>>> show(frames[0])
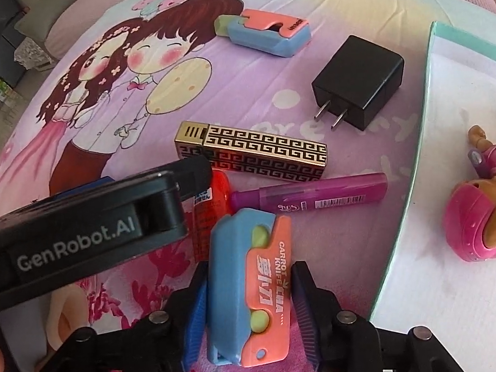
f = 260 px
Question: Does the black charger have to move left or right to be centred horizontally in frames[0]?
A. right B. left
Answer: B.

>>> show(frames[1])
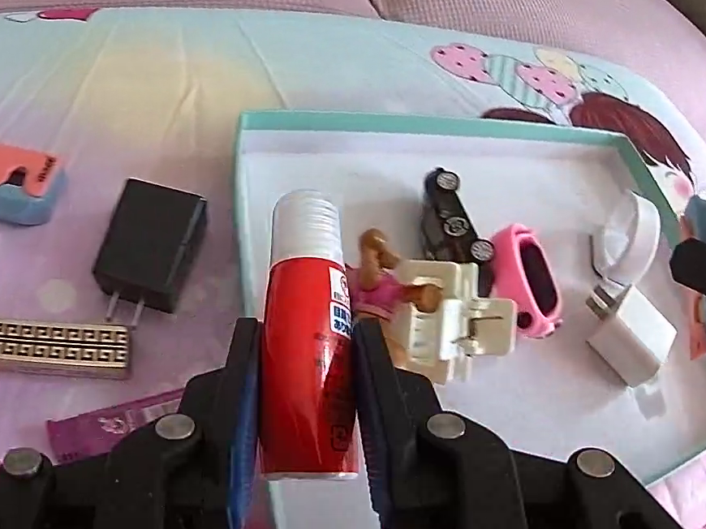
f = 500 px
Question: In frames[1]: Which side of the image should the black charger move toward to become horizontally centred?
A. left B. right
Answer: B.

